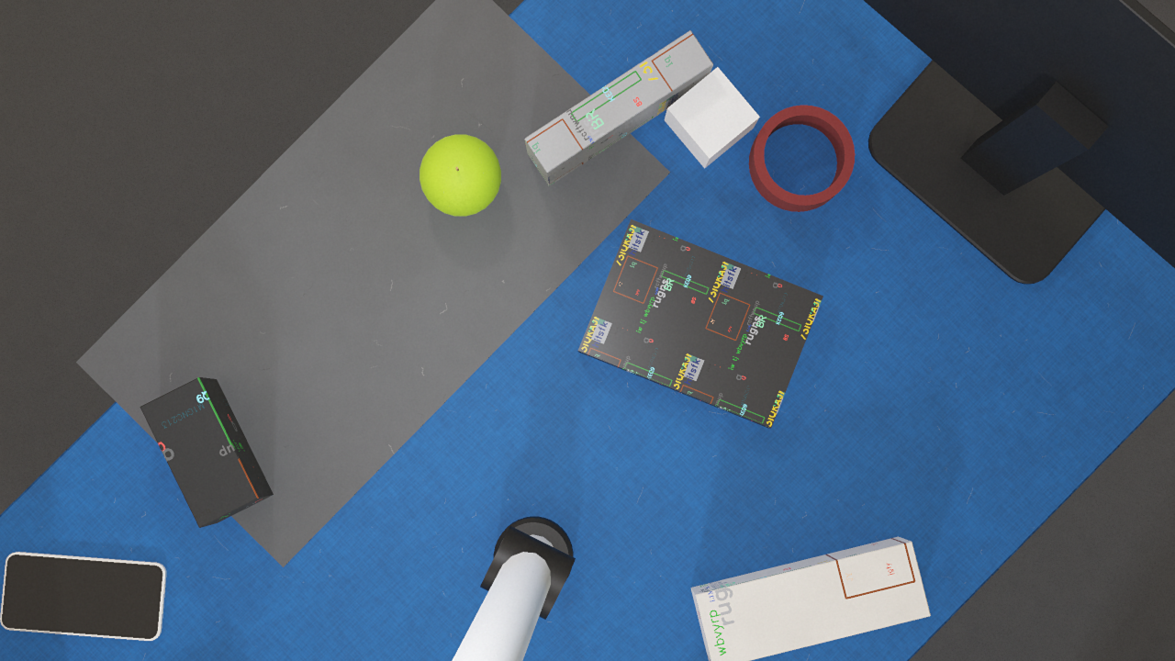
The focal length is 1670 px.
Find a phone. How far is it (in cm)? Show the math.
Location: (83, 596)
Edge pixels: (80, 634), (86, 557)
Size in pixels = sqrt((86 - 80)**2 + (634 - 557)**2) = 77 px
Actual size ~ 7.3 cm
Distance = focal length * actual size / size in pixels = 1670 * 7.3 / 77 = 158.3 cm
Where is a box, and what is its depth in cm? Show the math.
Location: (811, 601)
Edge pixels: (701, 628), (920, 574)
Size in pixels = sqrt((920 - 701)**2 + (628 - 574)**2) = 226 px
Actual size ~ 20.6 cm
Distance = focal length * actual size / size in pixels = 1670 * 20.6 / 226 = 152.2 cm
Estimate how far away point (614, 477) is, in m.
1.603
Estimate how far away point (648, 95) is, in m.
1.533
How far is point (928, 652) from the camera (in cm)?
247.1
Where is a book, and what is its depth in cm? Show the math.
Location: (700, 323)
Edge pixels: (604, 285), (796, 362)
Size in pixels = sqrt((796 - 604)**2 + (362 - 285)**2) = 207 px
Actual size ~ 19.6 cm
Distance = focal length * actual size / size in pixels = 1670 * 19.6 / 207 = 158.1 cm
